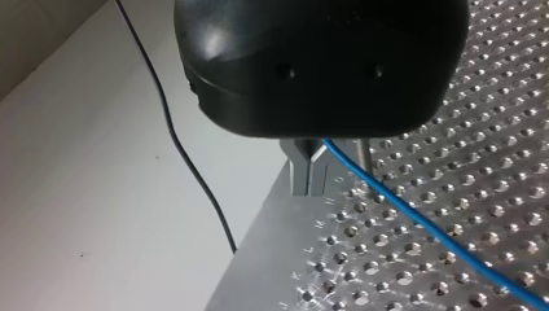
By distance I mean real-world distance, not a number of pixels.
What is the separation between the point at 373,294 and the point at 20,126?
2070mm

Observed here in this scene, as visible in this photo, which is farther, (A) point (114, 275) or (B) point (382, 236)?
(A) point (114, 275)

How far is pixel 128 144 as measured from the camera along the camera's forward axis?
4.983ft

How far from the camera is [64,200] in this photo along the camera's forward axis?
1416 mm

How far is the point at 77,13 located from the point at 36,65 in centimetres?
39.1

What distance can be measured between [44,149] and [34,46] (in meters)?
0.89

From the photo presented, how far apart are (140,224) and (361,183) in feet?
3.57

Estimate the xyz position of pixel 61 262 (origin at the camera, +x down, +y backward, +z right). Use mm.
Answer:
(296, -1234, -679)

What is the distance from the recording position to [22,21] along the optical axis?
2.11 metres

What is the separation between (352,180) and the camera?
0.948ft

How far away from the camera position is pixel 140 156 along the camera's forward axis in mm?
1454

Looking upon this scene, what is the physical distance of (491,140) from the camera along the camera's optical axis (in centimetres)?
27.9

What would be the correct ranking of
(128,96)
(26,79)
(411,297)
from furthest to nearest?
(26,79) → (128,96) → (411,297)

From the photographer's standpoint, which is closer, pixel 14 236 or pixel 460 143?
pixel 460 143

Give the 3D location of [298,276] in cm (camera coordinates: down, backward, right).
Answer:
(7.0, -25.3, 1.3)

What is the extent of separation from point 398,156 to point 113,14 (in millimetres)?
2498

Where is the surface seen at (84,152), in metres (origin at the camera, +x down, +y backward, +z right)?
(-0.062, -1.566, -0.770)

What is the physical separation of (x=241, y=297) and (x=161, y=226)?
102.2 centimetres

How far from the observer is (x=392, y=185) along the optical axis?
0.28 metres

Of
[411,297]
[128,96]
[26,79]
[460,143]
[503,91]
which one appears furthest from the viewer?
[26,79]

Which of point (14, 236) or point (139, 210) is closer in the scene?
point (139, 210)

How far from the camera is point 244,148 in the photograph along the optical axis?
4.341ft

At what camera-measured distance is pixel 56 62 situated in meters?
2.17
